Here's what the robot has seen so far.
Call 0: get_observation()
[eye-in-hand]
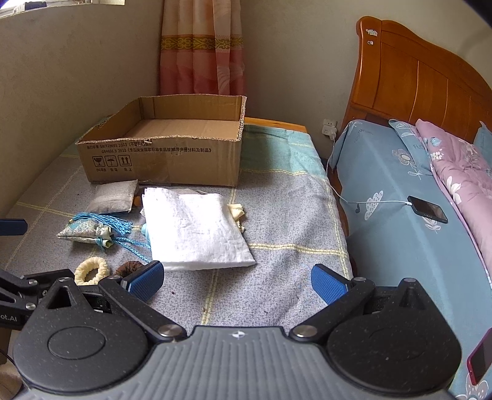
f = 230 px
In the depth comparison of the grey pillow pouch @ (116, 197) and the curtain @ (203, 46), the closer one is the grey pillow pouch.
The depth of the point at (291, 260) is 25.2 centimeters.
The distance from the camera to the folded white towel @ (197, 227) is 23.3 centimeters.
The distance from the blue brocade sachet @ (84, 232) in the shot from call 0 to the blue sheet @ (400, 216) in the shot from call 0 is 73.3 centimeters.
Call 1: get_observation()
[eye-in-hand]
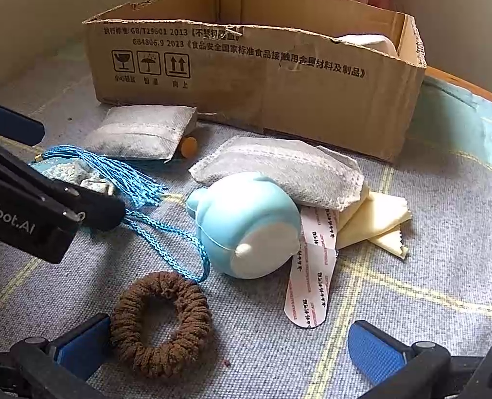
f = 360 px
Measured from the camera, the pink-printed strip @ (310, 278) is 16.7 centimeters away.
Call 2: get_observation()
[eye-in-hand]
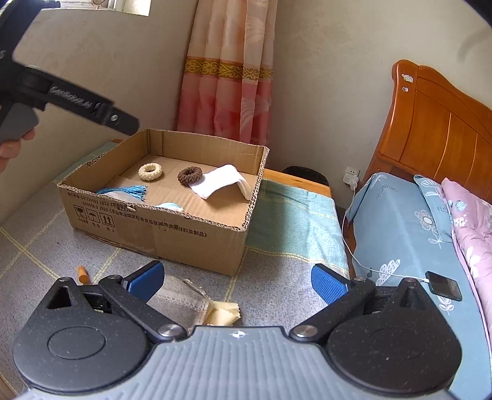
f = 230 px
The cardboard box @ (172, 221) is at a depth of 22.3 centimeters.
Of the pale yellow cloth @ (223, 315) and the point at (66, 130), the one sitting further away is the point at (66, 130).
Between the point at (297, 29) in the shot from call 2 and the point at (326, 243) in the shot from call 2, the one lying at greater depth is the point at (297, 29) in the shot from call 2.
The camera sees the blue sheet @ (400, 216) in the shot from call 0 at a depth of 55.1 centimeters.
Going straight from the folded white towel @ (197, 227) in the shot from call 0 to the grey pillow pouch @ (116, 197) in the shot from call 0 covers 14.0 centimeters.
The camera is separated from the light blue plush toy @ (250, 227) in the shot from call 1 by 14.5 centimeters.
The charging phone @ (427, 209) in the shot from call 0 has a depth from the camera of 51.9 centimeters.
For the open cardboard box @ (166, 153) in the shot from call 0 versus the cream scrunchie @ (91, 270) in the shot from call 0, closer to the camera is the cream scrunchie.
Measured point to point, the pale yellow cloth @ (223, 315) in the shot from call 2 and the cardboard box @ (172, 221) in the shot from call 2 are 10.9 centimeters apart.
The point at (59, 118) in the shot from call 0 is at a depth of 38.1 centimeters.
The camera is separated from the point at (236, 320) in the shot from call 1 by 15.6 centimeters.
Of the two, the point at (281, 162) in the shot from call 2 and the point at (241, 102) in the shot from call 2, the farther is the point at (281, 162) in the shot from call 2.
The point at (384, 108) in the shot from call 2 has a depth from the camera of 101.1 centimeters.
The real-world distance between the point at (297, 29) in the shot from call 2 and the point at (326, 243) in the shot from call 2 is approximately 112.0 centimeters.
